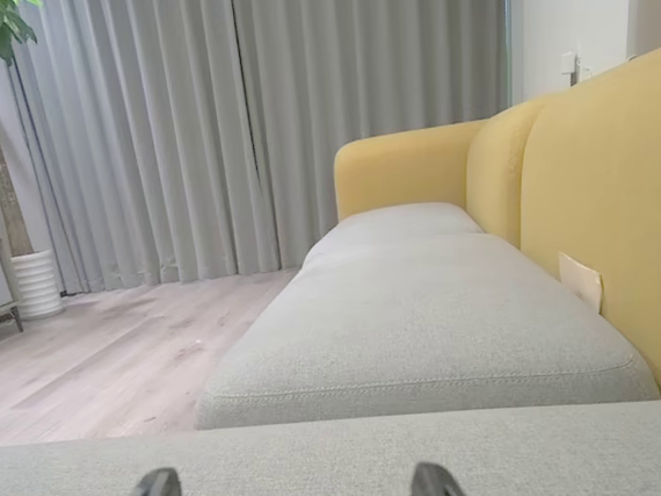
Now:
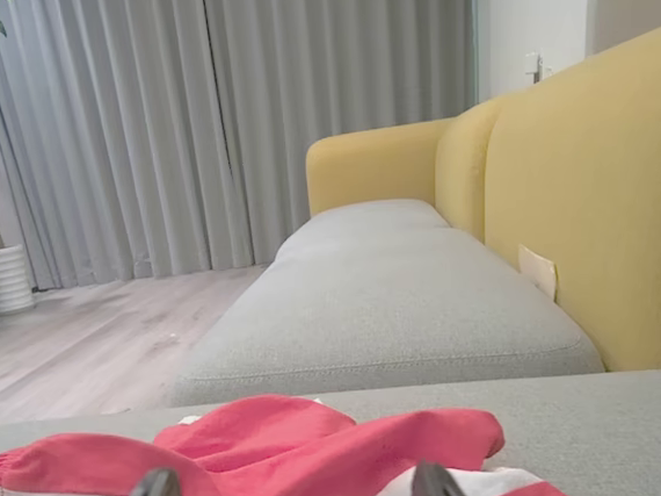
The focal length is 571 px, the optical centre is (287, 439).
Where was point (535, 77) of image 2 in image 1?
[572, 77]
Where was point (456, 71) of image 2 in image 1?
[488, 72]
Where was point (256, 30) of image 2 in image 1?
[285, 33]
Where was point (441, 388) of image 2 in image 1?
[488, 416]
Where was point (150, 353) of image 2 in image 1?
[175, 360]
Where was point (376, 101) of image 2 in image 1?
[406, 103]
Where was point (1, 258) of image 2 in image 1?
[30, 263]
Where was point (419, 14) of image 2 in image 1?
[450, 14]
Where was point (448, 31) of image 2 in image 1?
[480, 32]
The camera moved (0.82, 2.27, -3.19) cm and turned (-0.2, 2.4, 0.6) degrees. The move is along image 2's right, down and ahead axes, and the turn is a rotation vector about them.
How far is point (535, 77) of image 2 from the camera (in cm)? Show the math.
Match in image 1: (572, 77)
Lens distortion: too large to triangulate
Depth by eye ≈ 207.7 cm
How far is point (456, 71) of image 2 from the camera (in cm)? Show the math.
Match in image 1: (488, 72)
Lens distortion: small
Corrected for the turn = (488, 72) rotated by (0.2, -2.4, -0.6) degrees = (458, 72)
Disparity in x = 458 - 456 = 2 px, too small to triangulate
Depth by eye ≈ 332.7 cm
